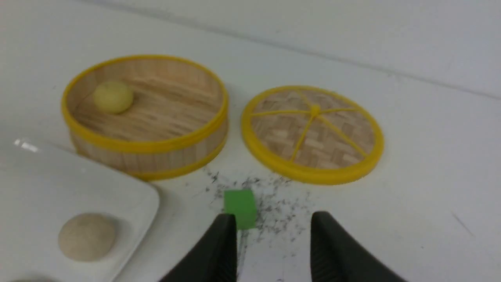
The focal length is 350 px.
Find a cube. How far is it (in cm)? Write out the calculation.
Pixel: (239, 198)
Endpoints: (240, 190), (240, 229)
Apparent span = 229 - 190 = 39 px
Real span ~ 4.5 cm
Distance from the camera = focal length * real span / apparent span = 350 * 4.5 / 39 = 40.4 cm
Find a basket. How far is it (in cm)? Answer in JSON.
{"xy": [176, 107], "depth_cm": 54.0}
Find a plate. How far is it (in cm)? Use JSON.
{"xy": [58, 186], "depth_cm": 43.9}
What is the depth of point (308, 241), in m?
0.417
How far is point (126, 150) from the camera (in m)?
0.427
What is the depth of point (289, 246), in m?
0.409
